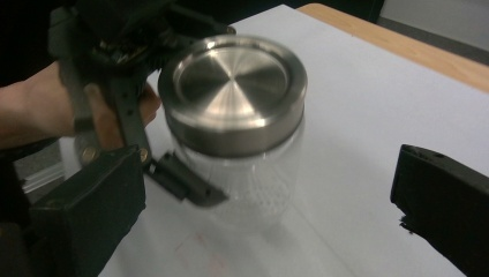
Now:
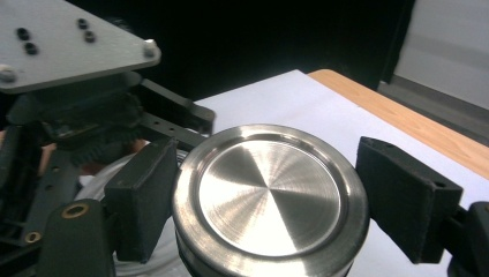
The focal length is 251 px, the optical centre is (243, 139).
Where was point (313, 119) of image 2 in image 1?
[305, 52]
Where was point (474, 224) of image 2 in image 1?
on the gripper
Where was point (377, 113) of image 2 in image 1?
[371, 43]
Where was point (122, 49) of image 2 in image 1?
out of view
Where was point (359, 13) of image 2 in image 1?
out of view
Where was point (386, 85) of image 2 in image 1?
hidden
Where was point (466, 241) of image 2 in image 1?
on the gripper
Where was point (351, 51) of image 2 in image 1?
out of view
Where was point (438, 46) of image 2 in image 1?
out of view
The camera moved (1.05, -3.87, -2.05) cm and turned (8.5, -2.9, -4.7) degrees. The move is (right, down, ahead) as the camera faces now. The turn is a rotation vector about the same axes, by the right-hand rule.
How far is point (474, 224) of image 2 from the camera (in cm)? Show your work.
In image 1: it moves with the camera, so can't triangulate
Depth by eye ~ 5.8 cm
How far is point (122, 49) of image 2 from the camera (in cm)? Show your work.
In image 1: out of view, so can't triangulate
Depth by eye ~ 10.9 cm
